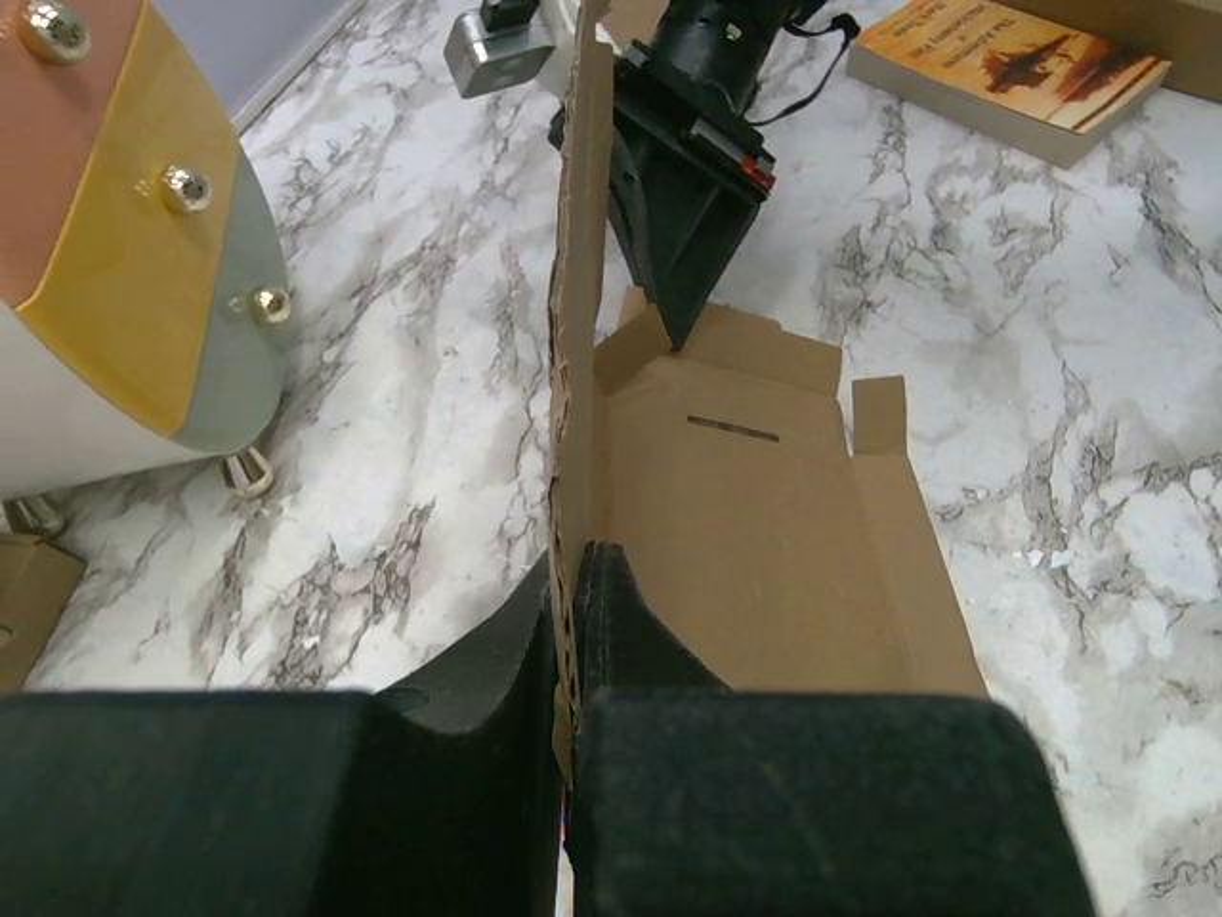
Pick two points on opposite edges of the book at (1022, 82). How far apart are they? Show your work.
Actual span ≈ 18.2 cm
Opposite edges: (865, 30), (1124, 116)
Apparent span = √((1124 − 865)² + (116 − 30)²) = 273 px
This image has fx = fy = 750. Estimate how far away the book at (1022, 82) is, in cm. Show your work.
Depth = focal length × actual span ÷ apparent span = 750 × 18.2 ÷ 273 = 50.0 cm
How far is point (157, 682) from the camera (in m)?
0.367
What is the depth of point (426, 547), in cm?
38.7
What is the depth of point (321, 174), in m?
0.566
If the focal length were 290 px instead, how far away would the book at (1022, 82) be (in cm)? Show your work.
Depth = focal length × actual span ÷ apparent span = 290 × 18.2 ÷ 273 = 19.3 cm
